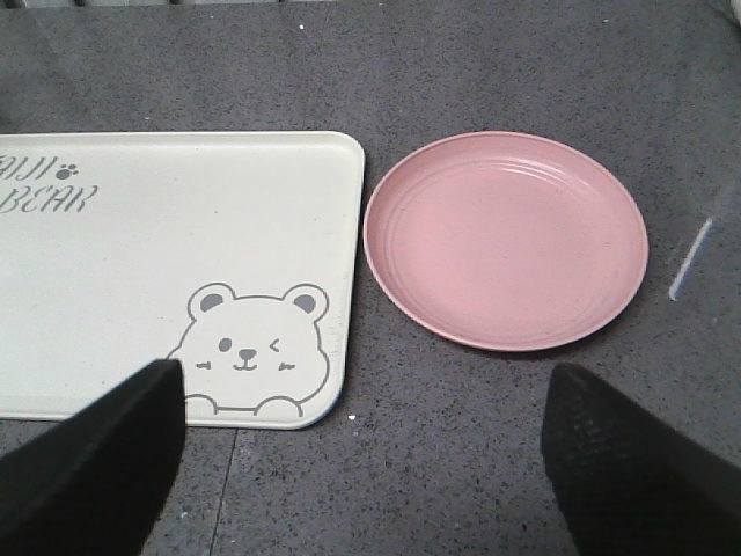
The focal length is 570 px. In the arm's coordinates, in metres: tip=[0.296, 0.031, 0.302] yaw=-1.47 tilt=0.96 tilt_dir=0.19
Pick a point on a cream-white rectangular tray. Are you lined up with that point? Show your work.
Cream-white rectangular tray: at (199, 249)
Going straight down, the gripper lands at: (408, 553)
Gap right in the image ≈ -0.159 m
Gap up in the image ≈ 0.216 m
Image right, in the arm's axes = (cos(yaw), sin(yaw)) = (cos(-1.47), sin(-1.47)) = (0.101, -0.995)
Image up, in the arm's axes = (-sin(yaw), cos(yaw)) = (0.995, 0.101)
Move = gap right × image right + gap up × image up = -0.159 × (0.101, -0.995) + 0.216 × (0.995, 0.101) = (0.199, 0.180) m
Goal = tip + move = (0.296, 0.031) + (0.199, 0.180) = (0.495, 0.211) m
Length of the move = √(0.199² + 0.180²) = 0.268 m
Lined up (within 0.02 m)? 0.268 ≥ 0.02, so no
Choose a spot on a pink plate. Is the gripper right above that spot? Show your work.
Pink plate: at (503, 238)
Going straight down, the gripper lands at: (408, 553)
Gap right in the image ≈ 0.077 m
Gap up in the image ≈ 0.216 m
Image right, in the arm's axes = (cos(yaw), sin(yaw)) = (cos(-1.47), sin(-1.47)) = (0.101, -0.995)
Image up, in the arm's axes = (-sin(yaw), cos(yaw)) = (0.995, 0.101)
Move = gap right × image right + gap up × image up = 0.077 × (0.101, -0.995) + 0.216 × (0.995, 0.101) = (0.223, -0.055) m
Goal = tip + move = (0.296, 0.031) + (0.223, -0.055) = (0.519, -0.024) m
Length of the move = √(0.223² + (-0.055)²) = 0.230 m
Lined up (within 0.02 m)? 0.230 ≥ 0.02, so no
